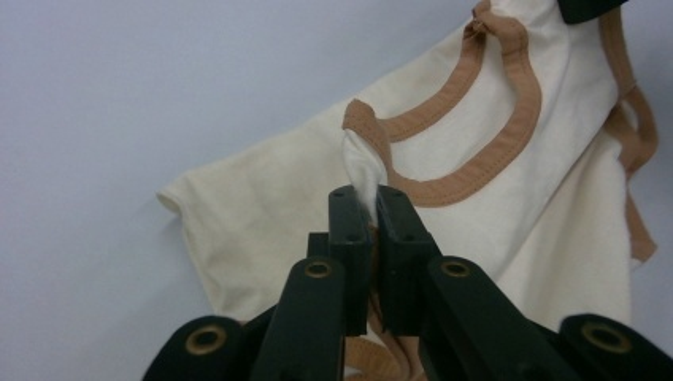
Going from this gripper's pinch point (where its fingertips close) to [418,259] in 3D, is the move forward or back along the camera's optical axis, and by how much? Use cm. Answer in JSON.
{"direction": "back", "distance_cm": 3.8}

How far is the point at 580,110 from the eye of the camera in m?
0.173

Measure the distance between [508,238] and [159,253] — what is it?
0.156m

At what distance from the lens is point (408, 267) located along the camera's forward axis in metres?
0.076

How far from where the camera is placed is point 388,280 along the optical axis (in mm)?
78

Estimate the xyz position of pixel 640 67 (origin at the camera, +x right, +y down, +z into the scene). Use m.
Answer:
(0.236, -0.096, 0.265)

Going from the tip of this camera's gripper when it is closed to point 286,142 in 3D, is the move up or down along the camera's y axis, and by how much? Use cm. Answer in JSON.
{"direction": "up", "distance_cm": 3.4}

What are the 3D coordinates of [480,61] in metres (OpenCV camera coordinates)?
(0.076, -0.068, 0.180)

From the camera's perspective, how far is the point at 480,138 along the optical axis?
6.65 inches

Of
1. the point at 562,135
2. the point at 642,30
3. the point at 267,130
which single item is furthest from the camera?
the point at 642,30

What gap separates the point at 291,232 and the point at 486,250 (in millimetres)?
85

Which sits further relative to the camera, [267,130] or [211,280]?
[267,130]

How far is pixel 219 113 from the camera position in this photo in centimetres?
20.2

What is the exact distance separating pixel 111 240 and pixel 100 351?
4.8 centimetres

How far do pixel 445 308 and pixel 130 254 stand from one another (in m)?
0.148

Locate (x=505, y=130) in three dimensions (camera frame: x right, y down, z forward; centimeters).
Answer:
(8.3, -2.9, 16.7)

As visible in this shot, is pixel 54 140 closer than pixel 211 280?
No

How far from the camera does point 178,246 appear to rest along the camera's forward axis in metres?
0.160

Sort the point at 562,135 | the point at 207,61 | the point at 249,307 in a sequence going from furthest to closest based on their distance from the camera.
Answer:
1. the point at 207,61
2. the point at 562,135
3. the point at 249,307

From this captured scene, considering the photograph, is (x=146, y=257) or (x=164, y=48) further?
(x=164, y=48)

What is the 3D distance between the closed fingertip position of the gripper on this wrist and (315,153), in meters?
0.079

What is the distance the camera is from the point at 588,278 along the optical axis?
15.5cm

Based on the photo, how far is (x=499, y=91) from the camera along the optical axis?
0.176 metres

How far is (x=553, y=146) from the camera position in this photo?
0.167 m

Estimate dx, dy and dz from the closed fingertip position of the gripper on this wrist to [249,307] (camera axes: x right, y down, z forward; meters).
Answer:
(-0.044, 0.039, 0.025)

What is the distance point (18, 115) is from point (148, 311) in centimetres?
14.1

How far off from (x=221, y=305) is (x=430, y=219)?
0.093 metres
